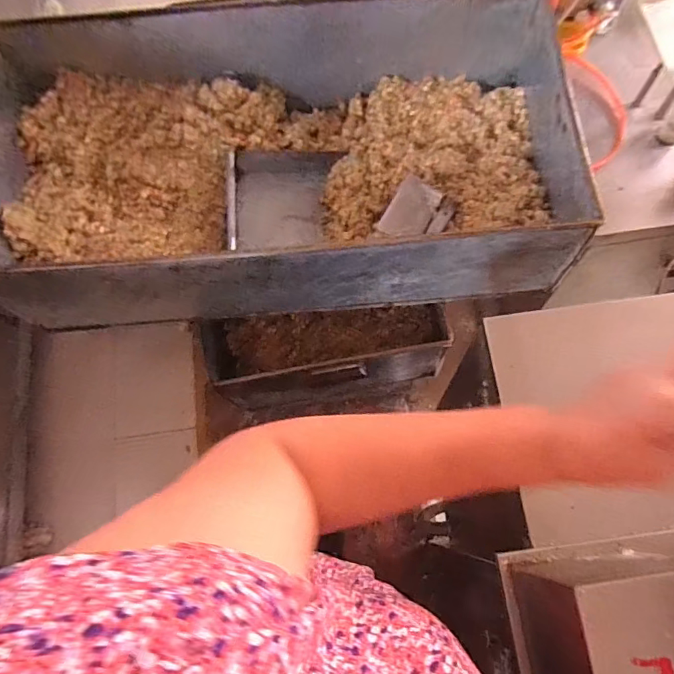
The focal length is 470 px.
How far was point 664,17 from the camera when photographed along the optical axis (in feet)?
3.706

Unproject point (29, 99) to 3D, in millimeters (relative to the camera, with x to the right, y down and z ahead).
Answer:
(-539, -409, 963)

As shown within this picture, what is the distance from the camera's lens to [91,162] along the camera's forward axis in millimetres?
947

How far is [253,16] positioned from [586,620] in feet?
3.153

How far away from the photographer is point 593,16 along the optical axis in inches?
42.37

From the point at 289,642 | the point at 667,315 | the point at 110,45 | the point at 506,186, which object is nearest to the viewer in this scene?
the point at 289,642

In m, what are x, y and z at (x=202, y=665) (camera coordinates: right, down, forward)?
(-0.045, 0.113, 0.152)

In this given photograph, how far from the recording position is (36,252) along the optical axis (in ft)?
2.826

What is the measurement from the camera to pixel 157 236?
34.49 inches

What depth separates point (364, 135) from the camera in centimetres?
94.8

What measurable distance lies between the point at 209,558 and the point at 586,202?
68.1 centimetres

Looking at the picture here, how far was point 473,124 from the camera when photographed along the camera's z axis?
0.911m

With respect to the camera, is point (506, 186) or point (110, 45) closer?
point (506, 186)

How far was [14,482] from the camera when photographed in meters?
1.529

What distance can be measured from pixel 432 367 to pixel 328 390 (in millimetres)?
220

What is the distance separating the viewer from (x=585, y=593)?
29.3 centimetres

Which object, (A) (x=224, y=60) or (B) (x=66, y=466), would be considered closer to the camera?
(A) (x=224, y=60)

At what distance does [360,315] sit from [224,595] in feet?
2.679

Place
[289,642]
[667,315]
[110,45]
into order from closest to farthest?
[289,642] < [667,315] < [110,45]

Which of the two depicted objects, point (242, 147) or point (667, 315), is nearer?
point (667, 315)

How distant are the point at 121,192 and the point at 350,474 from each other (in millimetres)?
806

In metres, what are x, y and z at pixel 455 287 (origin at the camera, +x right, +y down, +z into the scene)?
(0.205, -0.077, 0.802)

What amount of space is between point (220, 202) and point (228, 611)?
0.829 meters
